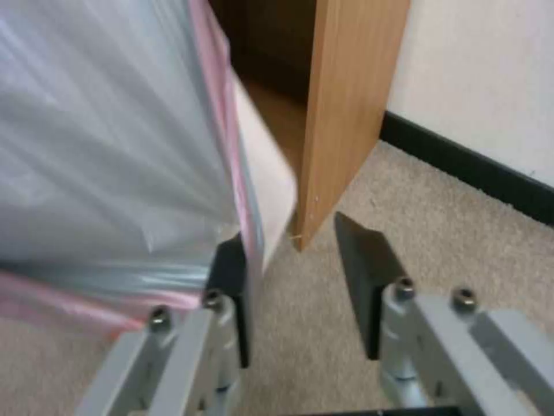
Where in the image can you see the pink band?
(216, 109)

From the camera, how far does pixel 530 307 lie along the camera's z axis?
0.412m

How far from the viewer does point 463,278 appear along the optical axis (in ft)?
1.432
